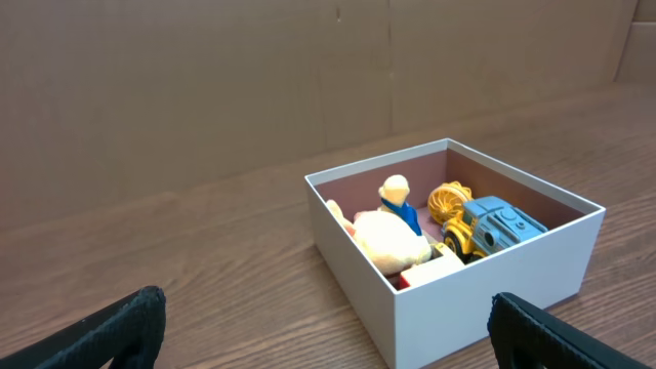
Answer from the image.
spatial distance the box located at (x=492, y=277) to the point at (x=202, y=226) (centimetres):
37.8
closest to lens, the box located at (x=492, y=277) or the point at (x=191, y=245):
box located at (x=492, y=277)
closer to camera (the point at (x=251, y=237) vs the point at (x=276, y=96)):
point at (x=251, y=237)
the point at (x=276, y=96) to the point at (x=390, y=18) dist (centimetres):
24.7
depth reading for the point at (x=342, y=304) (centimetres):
31.7
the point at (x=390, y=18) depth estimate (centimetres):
59.2
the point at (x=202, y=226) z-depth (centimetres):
47.0
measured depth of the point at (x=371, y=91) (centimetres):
63.9
